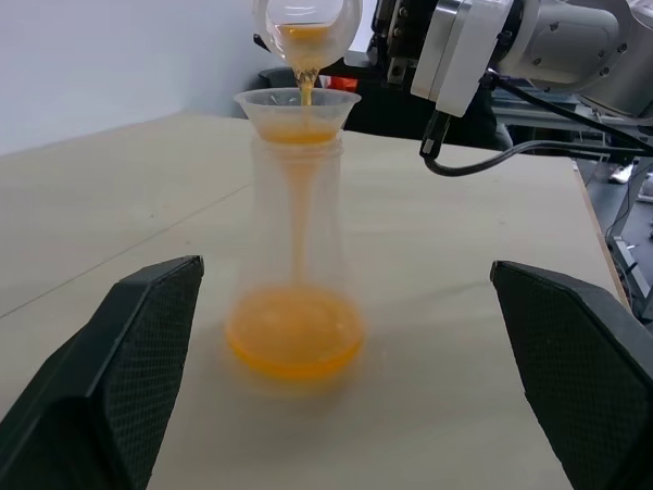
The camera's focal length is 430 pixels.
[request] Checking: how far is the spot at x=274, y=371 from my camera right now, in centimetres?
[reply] 23.5 centimetres
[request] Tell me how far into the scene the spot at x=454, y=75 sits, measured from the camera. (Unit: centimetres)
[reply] 20.0 centimetres
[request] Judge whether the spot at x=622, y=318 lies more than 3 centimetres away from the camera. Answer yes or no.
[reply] Yes
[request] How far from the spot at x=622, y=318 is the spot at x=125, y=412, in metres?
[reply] 0.078 metres
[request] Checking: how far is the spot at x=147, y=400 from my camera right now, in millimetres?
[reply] 68 millimetres
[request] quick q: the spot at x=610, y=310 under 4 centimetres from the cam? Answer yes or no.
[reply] No
